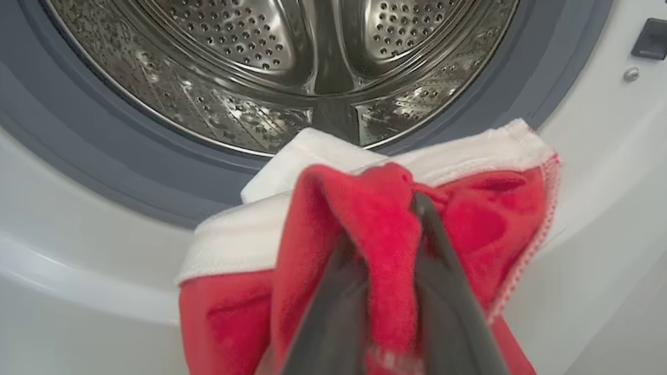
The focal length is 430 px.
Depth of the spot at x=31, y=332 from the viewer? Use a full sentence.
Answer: Looking through the camera, the spot at x=31, y=332 is about 33.0 cm away.
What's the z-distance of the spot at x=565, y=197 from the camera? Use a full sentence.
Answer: Measured from the camera, the spot at x=565, y=197 is 26.9 cm away.
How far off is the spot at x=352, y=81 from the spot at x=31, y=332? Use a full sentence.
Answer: The estimated distance from the spot at x=352, y=81 to the spot at x=31, y=332 is 40.6 cm.
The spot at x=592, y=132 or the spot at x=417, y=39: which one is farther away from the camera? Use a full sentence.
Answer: From the camera's viewpoint, the farther of the spot at x=592, y=132 and the spot at x=417, y=39 is the spot at x=417, y=39.
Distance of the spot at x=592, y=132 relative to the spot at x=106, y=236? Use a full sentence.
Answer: The Euclidean distance from the spot at x=106, y=236 to the spot at x=592, y=132 measures 31.1 cm.
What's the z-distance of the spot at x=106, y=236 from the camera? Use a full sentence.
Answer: The z-distance from the camera to the spot at x=106, y=236 is 29.0 cm.
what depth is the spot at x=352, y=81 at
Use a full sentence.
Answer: The distance between the lens and the spot at x=352, y=81 is 55.6 cm.
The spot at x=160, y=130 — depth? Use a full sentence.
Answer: From where the picture was taken, the spot at x=160, y=130 is about 31.2 cm away.
